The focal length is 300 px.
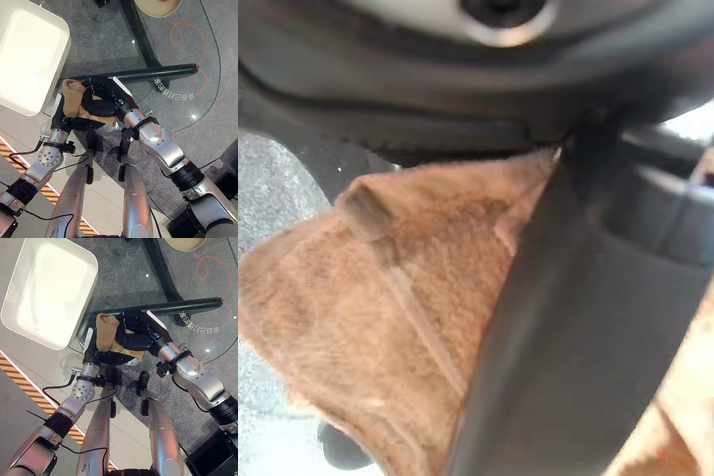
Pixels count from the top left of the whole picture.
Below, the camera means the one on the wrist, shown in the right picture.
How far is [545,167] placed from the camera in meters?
0.07

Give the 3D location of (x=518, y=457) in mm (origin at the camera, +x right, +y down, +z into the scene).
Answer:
(11, 57, 75)

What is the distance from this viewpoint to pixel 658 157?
51 mm

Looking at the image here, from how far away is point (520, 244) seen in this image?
0.07 meters

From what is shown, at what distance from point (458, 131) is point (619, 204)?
35 mm

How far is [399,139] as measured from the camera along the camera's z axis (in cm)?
6.8

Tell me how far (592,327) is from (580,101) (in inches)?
1.69

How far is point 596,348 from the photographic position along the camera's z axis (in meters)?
0.06

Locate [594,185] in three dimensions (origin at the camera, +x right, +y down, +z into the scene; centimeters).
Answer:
(2.1, -0.9, 5.2)

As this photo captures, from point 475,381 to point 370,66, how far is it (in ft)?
0.24

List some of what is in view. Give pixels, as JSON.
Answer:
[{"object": "cloth", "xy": [398, 299]}]

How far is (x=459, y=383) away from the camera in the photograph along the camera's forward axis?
0.09 metres

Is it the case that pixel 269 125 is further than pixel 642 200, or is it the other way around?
pixel 269 125

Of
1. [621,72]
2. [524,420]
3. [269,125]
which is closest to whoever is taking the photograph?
[621,72]

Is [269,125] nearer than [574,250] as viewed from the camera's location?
No

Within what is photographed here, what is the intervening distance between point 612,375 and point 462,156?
0.196ft

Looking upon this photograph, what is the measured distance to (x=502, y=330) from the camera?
70 millimetres

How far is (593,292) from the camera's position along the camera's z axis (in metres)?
0.06
